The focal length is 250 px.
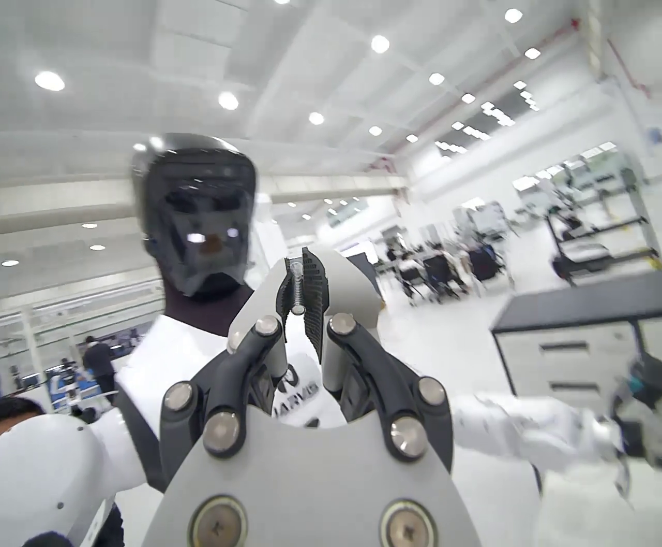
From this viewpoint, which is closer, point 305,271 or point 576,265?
point 305,271

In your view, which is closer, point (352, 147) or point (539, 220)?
point (539, 220)

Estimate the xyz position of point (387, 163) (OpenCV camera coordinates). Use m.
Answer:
(1.862, -2.785, 6.621)

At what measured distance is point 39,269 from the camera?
14.176 ft

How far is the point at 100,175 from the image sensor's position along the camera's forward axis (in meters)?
3.60

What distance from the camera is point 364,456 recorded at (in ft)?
0.18

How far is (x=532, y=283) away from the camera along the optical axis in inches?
132.69

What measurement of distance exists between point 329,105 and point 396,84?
121.9 cm

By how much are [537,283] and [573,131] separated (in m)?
2.93

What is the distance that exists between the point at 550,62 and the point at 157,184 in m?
6.56

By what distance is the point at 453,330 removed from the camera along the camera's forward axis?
3199 mm

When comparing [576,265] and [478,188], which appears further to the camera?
[478,188]

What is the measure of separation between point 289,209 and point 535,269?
5.09m

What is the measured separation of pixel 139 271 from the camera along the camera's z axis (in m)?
5.21

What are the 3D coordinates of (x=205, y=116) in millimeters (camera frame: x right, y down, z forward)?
(-1620, -2164, 3506)

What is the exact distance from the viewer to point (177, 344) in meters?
0.31

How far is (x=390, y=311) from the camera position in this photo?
197.56 inches
